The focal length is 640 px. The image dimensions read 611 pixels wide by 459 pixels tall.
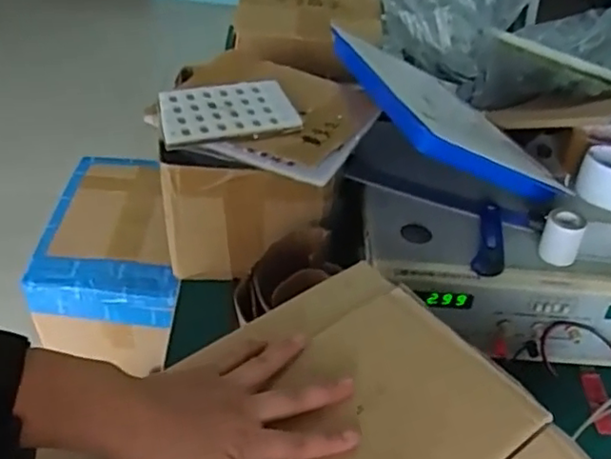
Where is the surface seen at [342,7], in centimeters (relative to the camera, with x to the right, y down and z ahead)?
(5.8, -35.3, 103.0)

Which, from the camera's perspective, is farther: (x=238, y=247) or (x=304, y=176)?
(x=238, y=247)

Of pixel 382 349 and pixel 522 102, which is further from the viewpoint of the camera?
pixel 522 102

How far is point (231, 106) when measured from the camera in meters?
0.736

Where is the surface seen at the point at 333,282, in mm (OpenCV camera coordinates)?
(25, 47, 569)

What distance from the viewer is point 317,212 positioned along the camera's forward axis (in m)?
0.767

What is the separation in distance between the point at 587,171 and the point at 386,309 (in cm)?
39.9

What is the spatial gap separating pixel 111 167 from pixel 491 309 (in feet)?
3.132

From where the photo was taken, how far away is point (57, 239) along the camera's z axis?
1317mm

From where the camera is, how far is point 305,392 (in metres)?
0.453

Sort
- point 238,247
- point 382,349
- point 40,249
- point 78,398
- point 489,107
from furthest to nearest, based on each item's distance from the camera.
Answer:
point 40,249
point 489,107
point 238,247
point 382,349
point 78,398

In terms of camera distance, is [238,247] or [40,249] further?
[40,249]

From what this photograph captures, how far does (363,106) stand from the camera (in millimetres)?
780

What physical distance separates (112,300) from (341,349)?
78.2 cm

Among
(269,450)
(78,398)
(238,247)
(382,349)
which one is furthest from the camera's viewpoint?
(238,247)

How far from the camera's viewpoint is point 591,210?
30.35 inches

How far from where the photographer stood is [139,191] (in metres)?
1.350

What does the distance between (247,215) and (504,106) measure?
0.559 m

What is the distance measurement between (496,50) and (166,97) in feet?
2.087

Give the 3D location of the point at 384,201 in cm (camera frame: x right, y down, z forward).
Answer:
(9.5, -3.4, 77.3)

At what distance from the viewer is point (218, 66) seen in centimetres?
82.9

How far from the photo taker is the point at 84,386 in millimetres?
378

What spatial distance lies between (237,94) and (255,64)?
9.3 centimetres
